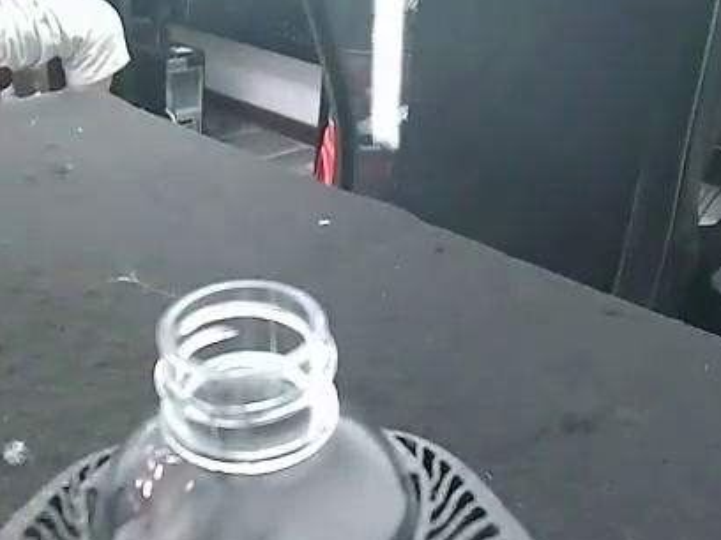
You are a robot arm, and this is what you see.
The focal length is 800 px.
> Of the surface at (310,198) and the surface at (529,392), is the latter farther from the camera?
No
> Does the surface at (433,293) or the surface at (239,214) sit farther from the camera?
The surface at (239,214)
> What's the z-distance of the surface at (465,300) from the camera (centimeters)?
43.2 cm
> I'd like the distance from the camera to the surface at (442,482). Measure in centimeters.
13.0 cm
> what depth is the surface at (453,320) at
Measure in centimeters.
41.4 cm
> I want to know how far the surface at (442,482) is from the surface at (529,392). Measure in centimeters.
24.4 cm
